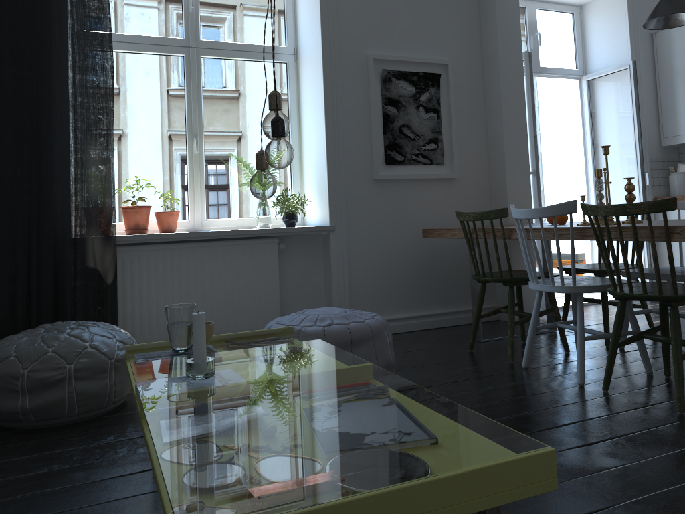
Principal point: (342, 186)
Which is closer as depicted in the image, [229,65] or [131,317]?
[131,317]

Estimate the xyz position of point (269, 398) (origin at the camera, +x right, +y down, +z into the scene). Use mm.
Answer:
(-1024, 2960, 8236)

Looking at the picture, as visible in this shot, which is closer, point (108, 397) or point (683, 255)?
point (108, 397)

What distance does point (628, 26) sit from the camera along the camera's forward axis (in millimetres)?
5189

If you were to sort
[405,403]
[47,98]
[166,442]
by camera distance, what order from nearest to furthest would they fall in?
[47,98] → [405,403] → [166,442]

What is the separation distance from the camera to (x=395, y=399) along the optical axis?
25.4 ft

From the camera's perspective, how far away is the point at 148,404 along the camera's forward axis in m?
8.39

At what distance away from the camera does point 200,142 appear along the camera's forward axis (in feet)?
13.6

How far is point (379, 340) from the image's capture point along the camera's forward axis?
2546mm

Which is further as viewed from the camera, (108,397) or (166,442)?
(166,442)

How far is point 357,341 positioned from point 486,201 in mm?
2334

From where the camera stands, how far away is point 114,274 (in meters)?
3.29

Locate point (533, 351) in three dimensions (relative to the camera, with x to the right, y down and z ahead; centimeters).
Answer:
(109, 94, 337)

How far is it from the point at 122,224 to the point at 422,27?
100 inches

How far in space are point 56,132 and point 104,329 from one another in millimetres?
1192

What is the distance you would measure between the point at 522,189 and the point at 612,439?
8.25 feet

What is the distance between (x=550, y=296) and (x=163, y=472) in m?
7.70

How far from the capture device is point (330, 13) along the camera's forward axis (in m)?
4.06

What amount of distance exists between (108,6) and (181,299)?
5.84ft

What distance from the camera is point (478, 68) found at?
14.9 ft

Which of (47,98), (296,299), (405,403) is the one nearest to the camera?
(47,98)

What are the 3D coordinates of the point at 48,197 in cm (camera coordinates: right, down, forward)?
(-160, 6, 321)

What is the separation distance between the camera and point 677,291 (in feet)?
7.64
